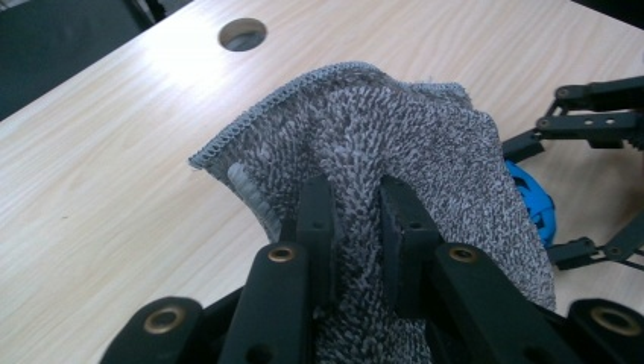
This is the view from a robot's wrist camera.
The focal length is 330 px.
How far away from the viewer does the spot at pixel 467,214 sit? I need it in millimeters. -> 113 millimeters
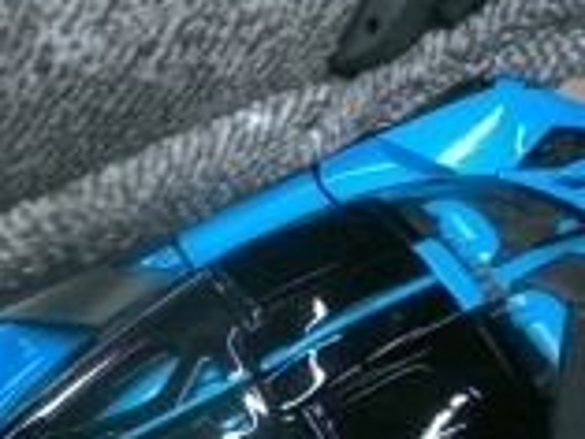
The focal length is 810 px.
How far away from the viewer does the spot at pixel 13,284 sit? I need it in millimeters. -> 109 millimeters
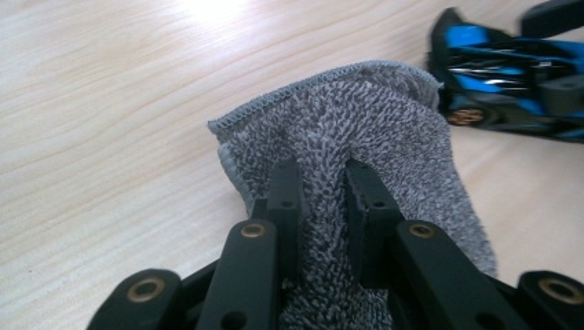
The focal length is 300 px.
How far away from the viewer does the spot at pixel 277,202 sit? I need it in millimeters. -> 78 millimeters
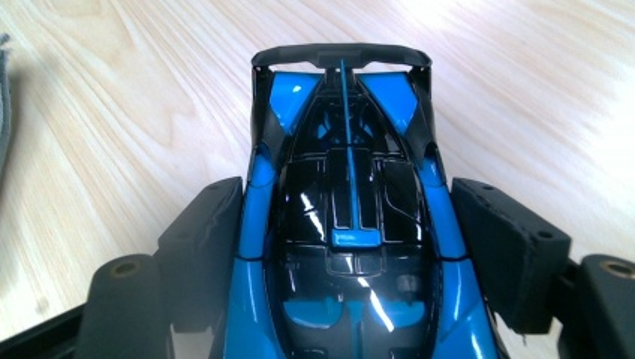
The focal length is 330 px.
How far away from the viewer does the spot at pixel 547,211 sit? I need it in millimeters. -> 161 millimeters
